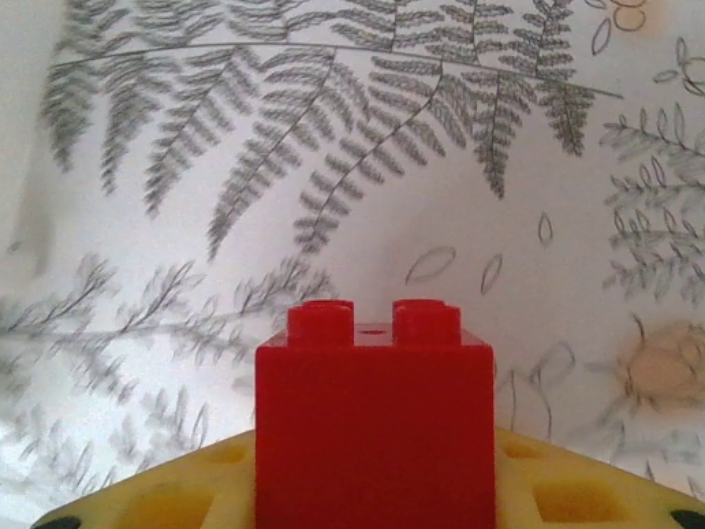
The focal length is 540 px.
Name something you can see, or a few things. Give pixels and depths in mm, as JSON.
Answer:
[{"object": "red lego", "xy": [373, 444], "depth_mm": 70}]

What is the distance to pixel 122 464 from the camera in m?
0.127

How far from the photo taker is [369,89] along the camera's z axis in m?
0.123

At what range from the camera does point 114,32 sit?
0.132 meters

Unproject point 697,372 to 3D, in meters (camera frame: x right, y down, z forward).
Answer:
(0.074, 0.023, 0.112)

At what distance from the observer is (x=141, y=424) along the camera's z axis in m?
0.127

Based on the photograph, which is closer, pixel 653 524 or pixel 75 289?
pixel 653 524

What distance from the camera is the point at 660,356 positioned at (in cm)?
11.3

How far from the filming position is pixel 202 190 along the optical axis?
12.7cm

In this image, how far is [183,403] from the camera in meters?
0.126

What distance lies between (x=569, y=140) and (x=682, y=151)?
25 millimetres

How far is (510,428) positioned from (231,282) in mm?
71

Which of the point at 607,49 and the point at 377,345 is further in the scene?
the point at 607,49

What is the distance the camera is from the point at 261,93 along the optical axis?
12.6 centimetres

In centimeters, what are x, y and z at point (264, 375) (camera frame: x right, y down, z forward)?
(-1.2, 1.5, 7.1)

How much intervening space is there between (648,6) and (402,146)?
6.4cm

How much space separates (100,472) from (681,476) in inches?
5.13
